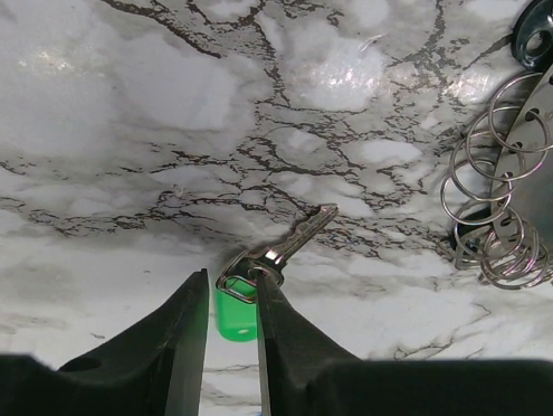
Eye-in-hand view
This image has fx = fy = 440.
Is the surface at column 89, row 97 less than 5 centimeters from the camera? Reply YES or NO.
NO
In this picture, how far from the camera is the surface at column 396, row 355 in cm?
22.9 centimeters
Quick one: depth of the surface at column 160, row 317 in cm?
10.0 centimeters
the depth at the surface at column 508, row 330 in cm?
23.2 centimeters
Pick the nearer of the surface at column 18, row 290 and the surface at column 241, row 317.
the surface at column 18, row 290
How far away from the viewer does the surface at column 391, row 311 sit in cm?
20.1 centimeters
Checking: how far is the surface at column 241, row 317 from the surface at column 89, row 97 in cm?
10.6 centimeters
How far does the surface at column 396, row 355 sit from the surface at column 160, row 317 in cm?
16.5 centimeters
